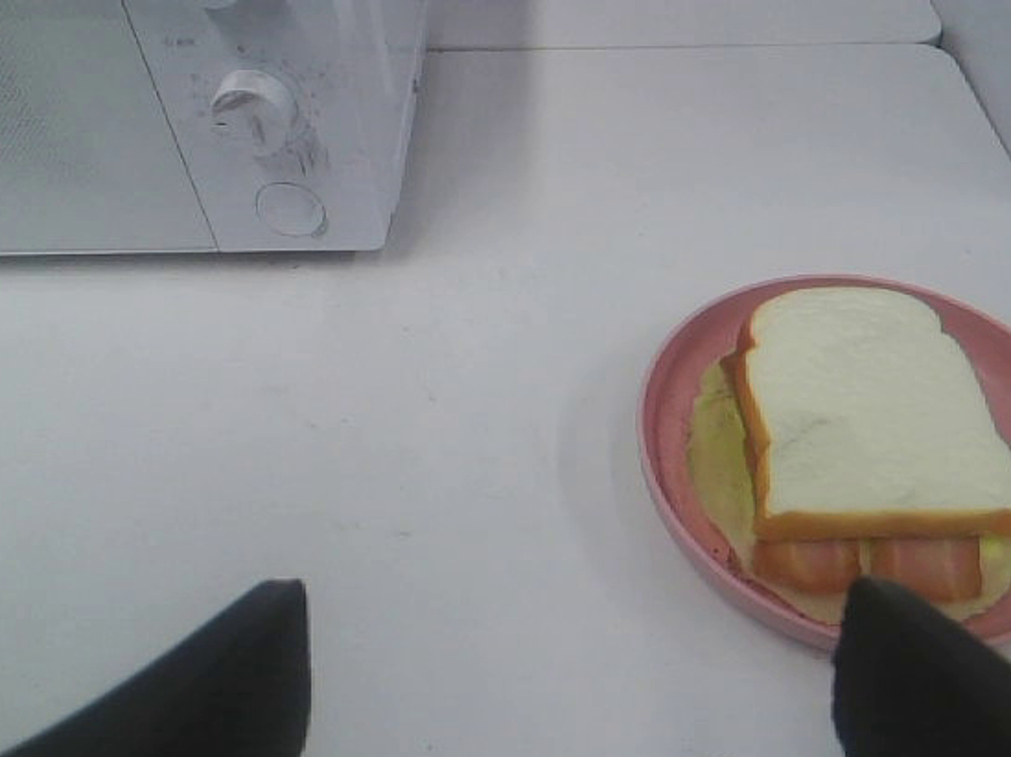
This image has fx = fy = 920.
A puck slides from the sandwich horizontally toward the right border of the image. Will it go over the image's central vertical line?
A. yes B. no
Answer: B
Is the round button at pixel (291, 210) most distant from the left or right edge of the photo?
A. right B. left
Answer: A
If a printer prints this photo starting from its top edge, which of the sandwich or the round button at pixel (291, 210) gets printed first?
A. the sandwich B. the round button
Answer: B
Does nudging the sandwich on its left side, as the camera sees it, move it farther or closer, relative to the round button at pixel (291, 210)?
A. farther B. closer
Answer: A
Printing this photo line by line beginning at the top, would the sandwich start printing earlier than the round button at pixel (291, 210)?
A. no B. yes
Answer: A
